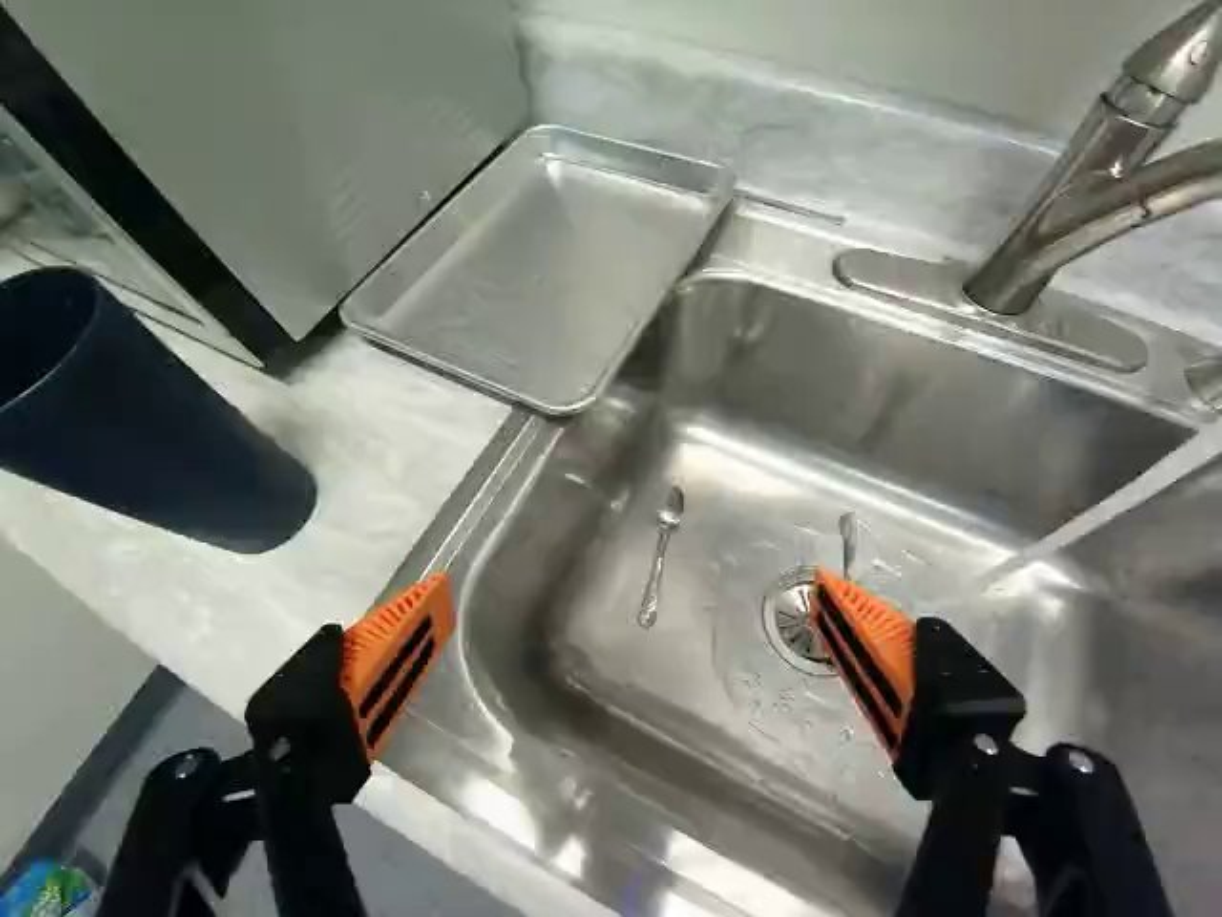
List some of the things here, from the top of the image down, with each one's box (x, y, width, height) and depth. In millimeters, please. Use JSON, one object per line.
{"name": "silver microwave", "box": [0, 0, 527, 363], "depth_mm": 265}
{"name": "metal baking tray", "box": [342, 126, 391, 289], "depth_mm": 408}
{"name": "stainless steel sink", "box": [386, 204, 817, 713], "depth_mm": 455}
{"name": "metal spoon", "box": [638, 485, 47, 144], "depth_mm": 525}
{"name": "sink drain strainer", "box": [762, 567, 72, 109], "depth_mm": 498}

